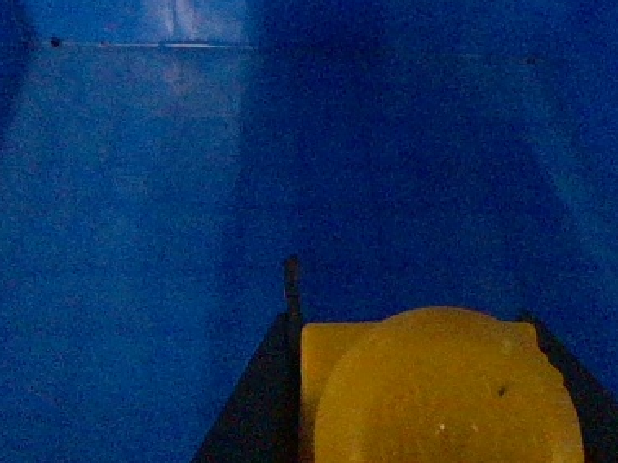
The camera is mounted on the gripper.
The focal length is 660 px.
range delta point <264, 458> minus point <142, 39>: -0.310 meters
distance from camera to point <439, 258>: 0.303 meters
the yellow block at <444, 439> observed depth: 0.067 meters
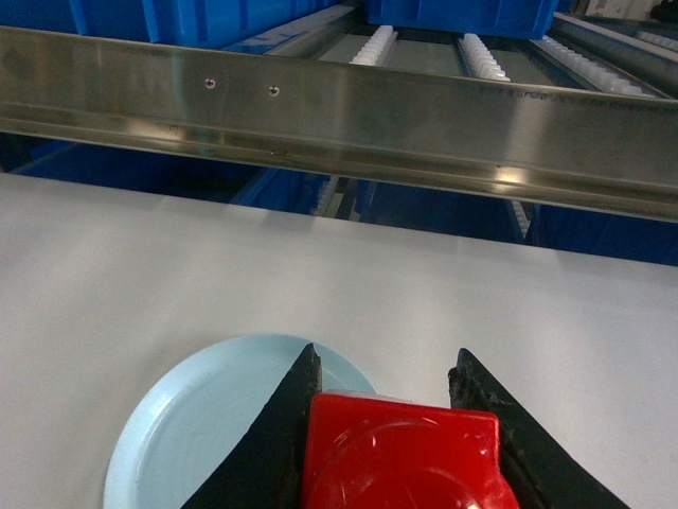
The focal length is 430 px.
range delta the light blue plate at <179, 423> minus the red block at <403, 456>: 0.235 meters
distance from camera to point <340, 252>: 0.440 meters
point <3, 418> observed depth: 0.299 meters
